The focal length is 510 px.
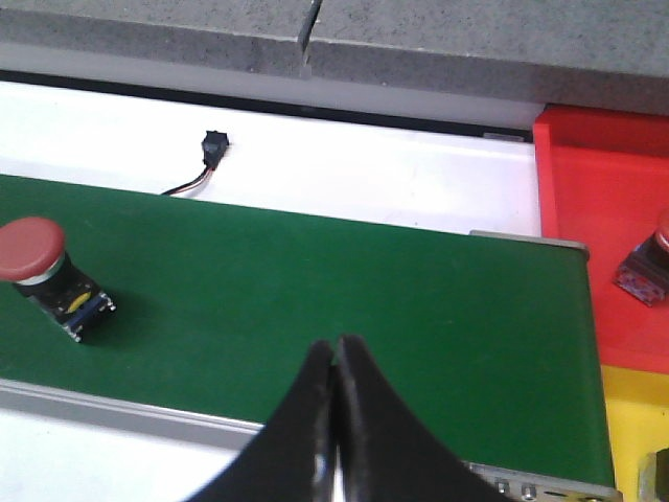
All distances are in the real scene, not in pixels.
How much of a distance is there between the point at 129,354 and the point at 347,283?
0.14 metres

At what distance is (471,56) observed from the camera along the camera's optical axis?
428mm

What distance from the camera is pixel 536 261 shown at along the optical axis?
33.9cm

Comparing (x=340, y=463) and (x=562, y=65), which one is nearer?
(x=340, y=463)

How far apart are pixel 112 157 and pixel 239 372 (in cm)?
29.2

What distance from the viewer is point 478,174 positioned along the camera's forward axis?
0.48 meters

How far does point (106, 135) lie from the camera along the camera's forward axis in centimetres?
51.0

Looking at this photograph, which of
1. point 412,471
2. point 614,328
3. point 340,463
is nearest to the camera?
point 412,471

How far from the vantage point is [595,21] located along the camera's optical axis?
45.5 cm

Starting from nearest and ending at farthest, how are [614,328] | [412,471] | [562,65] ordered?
1. [412,471]
2. [614,328]
3. [562,65]

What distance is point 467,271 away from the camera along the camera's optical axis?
33.6 cm

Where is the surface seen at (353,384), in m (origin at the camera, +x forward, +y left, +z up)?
(0.090, -0.004, -0.025)

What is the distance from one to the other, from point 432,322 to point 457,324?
0.60 inches

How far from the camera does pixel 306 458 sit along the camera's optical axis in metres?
0.07

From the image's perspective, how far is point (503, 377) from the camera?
297 millimetres

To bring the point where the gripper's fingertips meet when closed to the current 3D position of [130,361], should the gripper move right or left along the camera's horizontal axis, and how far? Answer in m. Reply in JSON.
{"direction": "left", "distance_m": 0.121}

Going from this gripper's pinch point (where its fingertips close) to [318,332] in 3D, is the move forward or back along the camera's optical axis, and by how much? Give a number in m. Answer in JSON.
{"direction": "forward", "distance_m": 0.197}

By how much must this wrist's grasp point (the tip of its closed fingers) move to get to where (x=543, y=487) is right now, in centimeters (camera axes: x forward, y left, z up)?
(15.1, -10.6, -9.6)

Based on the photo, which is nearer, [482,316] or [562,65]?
[482,316]

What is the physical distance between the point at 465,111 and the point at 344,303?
0.26m

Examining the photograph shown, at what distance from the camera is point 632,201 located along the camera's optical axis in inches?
17.92

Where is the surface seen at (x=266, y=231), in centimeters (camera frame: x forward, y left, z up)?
(35.5, 4.5, 0.5)

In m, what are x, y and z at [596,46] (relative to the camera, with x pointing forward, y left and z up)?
(0.433, -0.221, 0.160)

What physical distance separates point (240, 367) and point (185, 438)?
7.2cm

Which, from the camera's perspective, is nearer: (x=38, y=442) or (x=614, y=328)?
(x=38, y=442)

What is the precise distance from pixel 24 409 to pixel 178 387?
0.418 feet

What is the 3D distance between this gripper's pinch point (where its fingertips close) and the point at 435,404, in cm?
19.0
